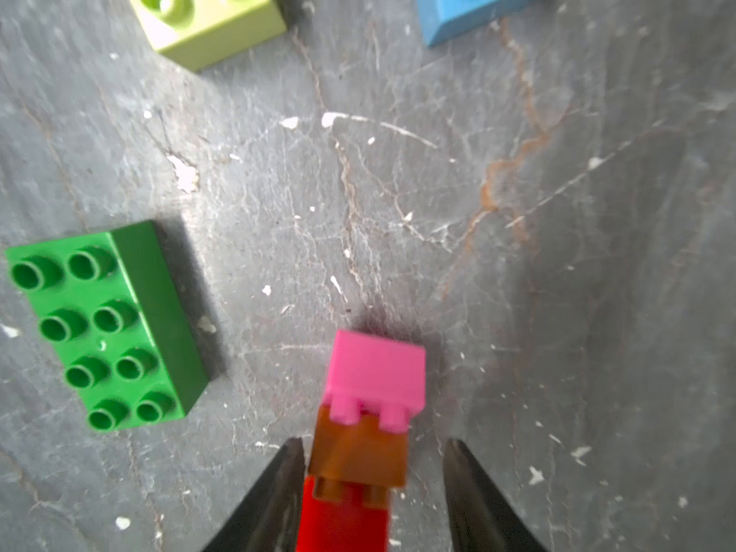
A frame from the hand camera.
Operator: please estimate depth for the spot at x=726, y=529
Report lengths in centimeters. Tell me briefly.
Robot: Somewhere near 17.0cm.
Operator: Is the spot at x=102, y=460 less than 23cm away from where the picture was taken? Yes or no?
Robot: yes
Operator: i need the depth for the spot at x=420, y=490
Report lengths in centimeters. Tell me briefly.
Robot: Roughly 15.3cm.
Operator: Please tell me the depth of the spot at x=420, y=493 as seen from the camera. Report lengths in centimeters. Tell me briefly.
Robot: Looks like 15.3cm.
Operator: Measure how far the spot at x=420, y=490 and the spot at x=182, y=220 are from each other. Report lengths in centimeters. Tell me briefly.
Robot: About 15.4cm, straight-line.
Operator: Compute the depth of the spot at x=27, y=135 in camera coordinates. Report lengths in centimeters. Answer in a sentence.
Robot: It's about 10.1cm away.
